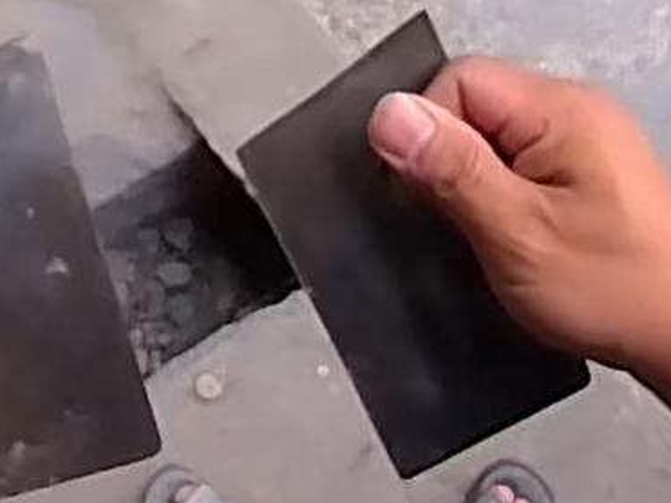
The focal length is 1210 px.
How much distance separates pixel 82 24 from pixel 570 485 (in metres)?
0.778

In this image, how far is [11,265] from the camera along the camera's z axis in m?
0.363

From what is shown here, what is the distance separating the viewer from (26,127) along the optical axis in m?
0.355

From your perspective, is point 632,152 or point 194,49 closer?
point 632,152

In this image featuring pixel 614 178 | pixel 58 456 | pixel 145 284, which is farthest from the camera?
pixel 145 284

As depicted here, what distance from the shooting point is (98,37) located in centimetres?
144.4

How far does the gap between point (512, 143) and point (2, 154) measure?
0.498 ft

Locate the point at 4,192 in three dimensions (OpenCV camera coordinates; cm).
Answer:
(-10.0, -1.8, 35.8)

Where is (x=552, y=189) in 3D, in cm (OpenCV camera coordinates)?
(6.1, -1.8, 34.8)

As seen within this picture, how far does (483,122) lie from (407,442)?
11.6cm

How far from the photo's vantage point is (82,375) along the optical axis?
37.7cm

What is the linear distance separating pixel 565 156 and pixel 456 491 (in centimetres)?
108.5

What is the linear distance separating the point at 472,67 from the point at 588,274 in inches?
2.78

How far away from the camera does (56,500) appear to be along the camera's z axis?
1413 mm

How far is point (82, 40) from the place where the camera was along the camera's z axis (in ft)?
4.722

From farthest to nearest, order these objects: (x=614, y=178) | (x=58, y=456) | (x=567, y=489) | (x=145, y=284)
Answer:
(x=145, y=284), (x=567, y=489), (x=58, y=456), (x=614, y=178)

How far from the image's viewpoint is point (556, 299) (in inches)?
13.88

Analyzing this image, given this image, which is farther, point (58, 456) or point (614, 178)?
point (58, 456)

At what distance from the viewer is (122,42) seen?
1.453 meters

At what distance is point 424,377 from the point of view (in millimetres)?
409

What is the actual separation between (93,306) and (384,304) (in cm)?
9.6

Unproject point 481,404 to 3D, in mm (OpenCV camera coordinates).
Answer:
(49, 52, 413)
